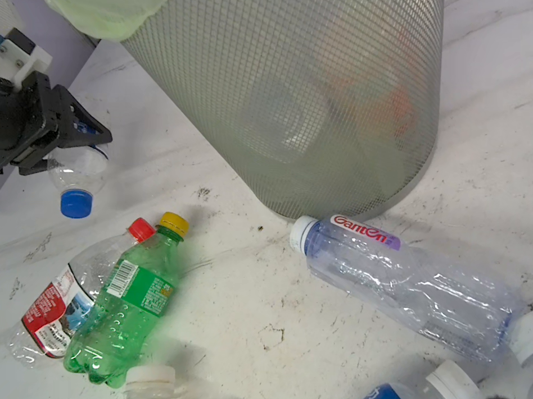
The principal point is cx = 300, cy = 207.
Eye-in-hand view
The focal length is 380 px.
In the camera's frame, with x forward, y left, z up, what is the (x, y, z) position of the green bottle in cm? [33.7, 17.0, -11.7]
